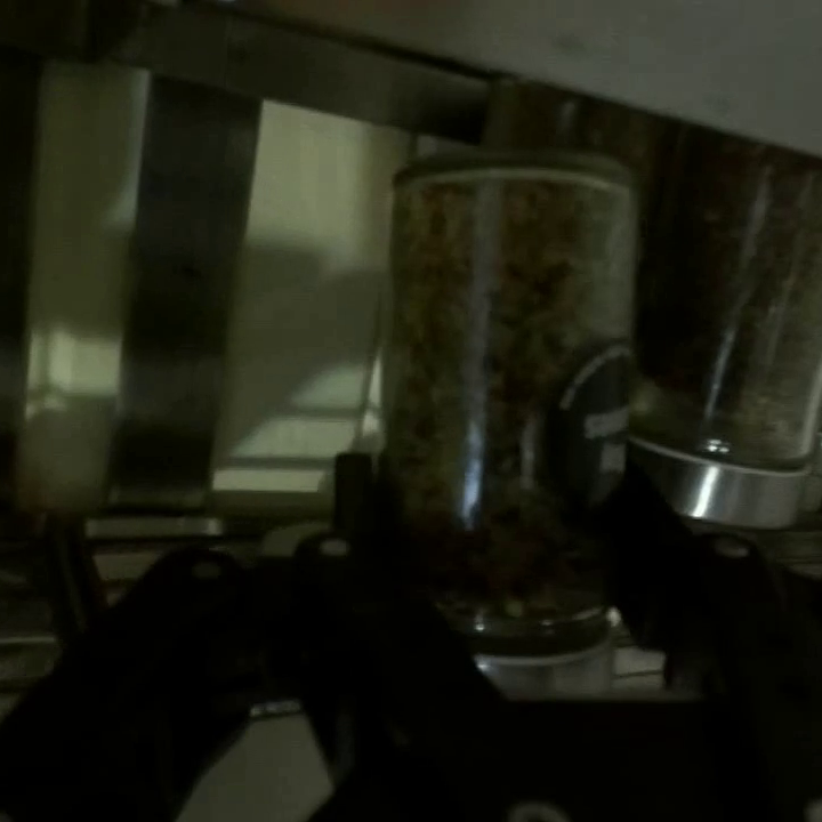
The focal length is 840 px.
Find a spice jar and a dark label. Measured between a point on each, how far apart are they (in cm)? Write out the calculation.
Spice jar: pixel (514, 220), depth: about 13.3 cm
Dark label: pixel (589, 412), depth: about 13.8 cm
Gap across the image: about 3.3 cm
Depth gap = 13.8 - 13.3 = 0.5 cm
Distance = sqrt(gap across the image^2 + depth gap^2) = sqrt(3.3^2 + 0.5^2) = 3.3 cm
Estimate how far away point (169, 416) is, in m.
0.21
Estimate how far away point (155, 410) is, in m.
0.21
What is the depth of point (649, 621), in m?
0.14
